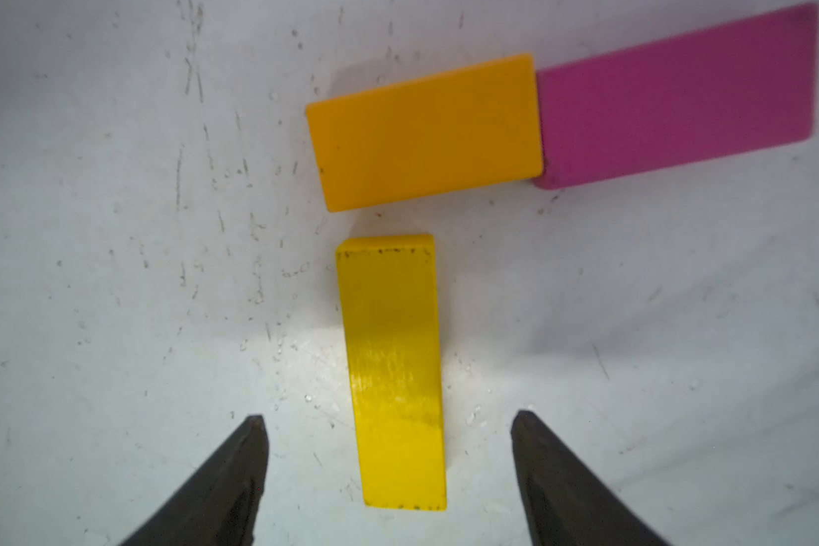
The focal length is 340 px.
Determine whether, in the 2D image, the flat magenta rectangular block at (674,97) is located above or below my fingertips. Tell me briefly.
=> The flat magenta rectangular block at (674,97) appears above the fingertips in the 2D image.
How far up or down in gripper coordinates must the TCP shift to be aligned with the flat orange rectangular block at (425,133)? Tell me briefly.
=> Shift 7.2 cm up.
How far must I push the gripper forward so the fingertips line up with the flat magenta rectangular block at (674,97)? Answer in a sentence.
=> The along-axis distance from the fingertips to the flat magenta rectangular block at (674,97) works out to 2.5 cm.
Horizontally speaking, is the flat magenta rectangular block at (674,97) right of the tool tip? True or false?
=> true
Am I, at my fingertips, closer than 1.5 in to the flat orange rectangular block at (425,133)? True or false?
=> false
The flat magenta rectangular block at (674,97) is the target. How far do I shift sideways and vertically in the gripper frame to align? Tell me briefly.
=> You'd move 6.9 cm right and 8.1 cm up.
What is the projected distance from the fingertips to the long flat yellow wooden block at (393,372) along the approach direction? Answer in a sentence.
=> Along the gripper's pointing direction, the long flat yellow wooden block at (393,372) lies ahead of the fingertips by 1.6 cm.
